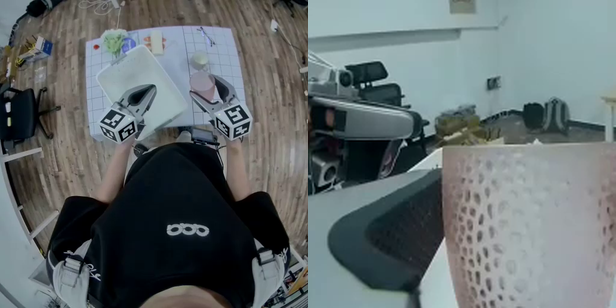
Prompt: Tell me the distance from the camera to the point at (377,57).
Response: 2.4 m

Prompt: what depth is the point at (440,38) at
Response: 2.7 m

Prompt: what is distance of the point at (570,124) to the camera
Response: 2.7 m

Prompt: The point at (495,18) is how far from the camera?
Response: 2.9 m

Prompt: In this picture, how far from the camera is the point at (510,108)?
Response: 3.5 m

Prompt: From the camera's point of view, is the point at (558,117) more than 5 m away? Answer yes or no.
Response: No

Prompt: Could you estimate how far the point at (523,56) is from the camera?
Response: 2.9 m

